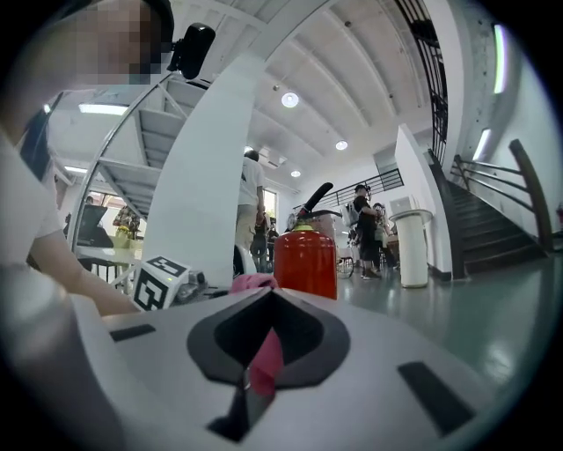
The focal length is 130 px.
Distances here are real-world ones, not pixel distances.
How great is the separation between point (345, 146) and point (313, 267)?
19.933 feet

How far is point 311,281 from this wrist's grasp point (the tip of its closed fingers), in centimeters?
13.7

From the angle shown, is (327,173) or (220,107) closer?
(220,107)

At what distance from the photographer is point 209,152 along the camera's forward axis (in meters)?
0.38

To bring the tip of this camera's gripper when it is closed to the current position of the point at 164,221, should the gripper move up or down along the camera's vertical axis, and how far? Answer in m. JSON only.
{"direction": "up", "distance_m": 0.058}

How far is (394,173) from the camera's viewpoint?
3.88 m

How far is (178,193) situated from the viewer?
295mm

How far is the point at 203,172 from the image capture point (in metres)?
0.36

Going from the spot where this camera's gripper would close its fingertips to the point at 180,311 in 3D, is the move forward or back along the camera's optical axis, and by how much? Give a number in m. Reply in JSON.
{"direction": "back", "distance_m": 0.050}

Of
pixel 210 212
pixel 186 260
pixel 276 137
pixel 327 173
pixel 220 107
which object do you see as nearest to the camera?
pixel 186 260

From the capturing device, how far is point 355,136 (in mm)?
4862

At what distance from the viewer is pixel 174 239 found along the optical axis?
268 mm

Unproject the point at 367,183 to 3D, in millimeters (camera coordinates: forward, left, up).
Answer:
(4715, -3517, 1616)

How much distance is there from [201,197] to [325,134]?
6159 mm

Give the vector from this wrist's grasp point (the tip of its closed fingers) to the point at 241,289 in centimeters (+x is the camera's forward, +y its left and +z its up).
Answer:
(4.0, 3.9, -2.5)

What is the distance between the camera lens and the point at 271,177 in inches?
277.51

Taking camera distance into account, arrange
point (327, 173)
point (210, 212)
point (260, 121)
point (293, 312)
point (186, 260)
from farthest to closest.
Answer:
point (327, 173), point (260, 121), point (210, 212), point (186, 260), point (293, 312)

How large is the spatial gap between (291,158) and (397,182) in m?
4.82

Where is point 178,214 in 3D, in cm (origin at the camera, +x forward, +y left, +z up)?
(28.5, 25.5, 2.3)

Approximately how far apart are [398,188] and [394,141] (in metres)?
1.93

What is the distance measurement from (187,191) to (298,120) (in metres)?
5.59

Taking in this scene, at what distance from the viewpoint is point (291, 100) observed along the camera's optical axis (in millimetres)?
3119

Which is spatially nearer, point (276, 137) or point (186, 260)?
point (186, 260)

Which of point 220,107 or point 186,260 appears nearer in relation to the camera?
point 186,260

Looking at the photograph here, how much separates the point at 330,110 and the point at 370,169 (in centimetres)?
278.0

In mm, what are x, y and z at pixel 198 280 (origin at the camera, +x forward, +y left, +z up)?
(179, 127, -89)

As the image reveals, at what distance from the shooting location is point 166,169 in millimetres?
281
